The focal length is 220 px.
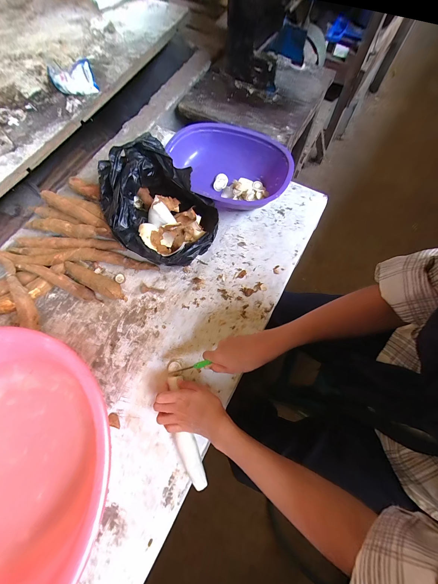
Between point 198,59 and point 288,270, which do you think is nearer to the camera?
point 288,270

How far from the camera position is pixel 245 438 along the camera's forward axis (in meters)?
0.320

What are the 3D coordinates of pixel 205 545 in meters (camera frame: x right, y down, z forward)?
(-0.058, 1.046, 0.924)

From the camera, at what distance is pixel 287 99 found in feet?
2.173

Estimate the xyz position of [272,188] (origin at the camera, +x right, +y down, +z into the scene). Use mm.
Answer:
(138, -267, 581)

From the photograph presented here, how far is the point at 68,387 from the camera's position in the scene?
1.395 feet

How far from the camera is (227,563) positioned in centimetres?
90.8

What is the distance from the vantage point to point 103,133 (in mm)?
1373

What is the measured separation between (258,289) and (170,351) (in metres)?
0.227

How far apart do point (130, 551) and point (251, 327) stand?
416mm

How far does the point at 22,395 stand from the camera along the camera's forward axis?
427mm

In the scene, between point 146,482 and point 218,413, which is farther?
point 146,482

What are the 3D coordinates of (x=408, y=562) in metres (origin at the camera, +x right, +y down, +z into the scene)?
(0.158, 0.225, 0.187)

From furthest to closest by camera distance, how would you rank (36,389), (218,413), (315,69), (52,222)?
(315,69) → (52,222) → (36,389) → (218,413)

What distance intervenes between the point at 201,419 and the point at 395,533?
23.4cm

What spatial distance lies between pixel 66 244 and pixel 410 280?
64.5cm

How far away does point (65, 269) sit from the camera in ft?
1.689

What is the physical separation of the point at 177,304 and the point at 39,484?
0.385 m

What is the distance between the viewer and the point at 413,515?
0.228m

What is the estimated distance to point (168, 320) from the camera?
0.477m

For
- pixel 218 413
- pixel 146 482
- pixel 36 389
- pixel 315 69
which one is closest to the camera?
pixel 218 413

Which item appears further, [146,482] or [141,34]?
[141,34]

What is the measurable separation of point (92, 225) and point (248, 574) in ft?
4.579
